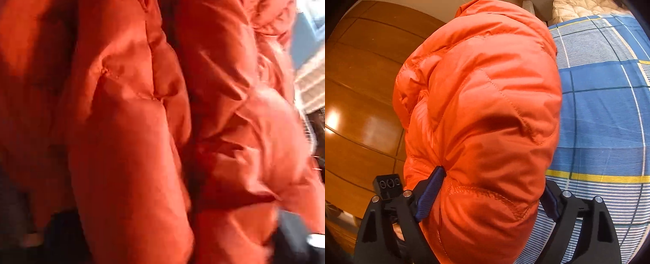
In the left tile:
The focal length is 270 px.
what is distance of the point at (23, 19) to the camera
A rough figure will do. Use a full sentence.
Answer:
From where the picture was taken, the point at (23, 19) is about 0.10 metres away.
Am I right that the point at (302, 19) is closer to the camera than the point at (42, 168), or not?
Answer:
No.
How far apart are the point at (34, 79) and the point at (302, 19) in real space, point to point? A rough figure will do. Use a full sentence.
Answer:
The straight-line distance between the point at (34, 79) and the point at (302, 19) is 1.53 metres.
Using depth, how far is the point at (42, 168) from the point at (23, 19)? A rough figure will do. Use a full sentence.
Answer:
Measured in 3D, the distance from the point at (42, 168) to the point at (23, 19) is 0.07 metres.
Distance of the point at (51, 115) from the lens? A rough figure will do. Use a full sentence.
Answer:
The depth of the point at (51, 115) is 0.10 metres.
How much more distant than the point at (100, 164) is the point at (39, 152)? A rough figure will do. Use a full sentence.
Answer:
In this image, the point at (39, 152) is behind the point at (100, 164) by roughly 0.03 metres.
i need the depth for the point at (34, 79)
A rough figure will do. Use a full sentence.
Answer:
The point at (34, 79) has a depth from the camera of 0.10 metres.
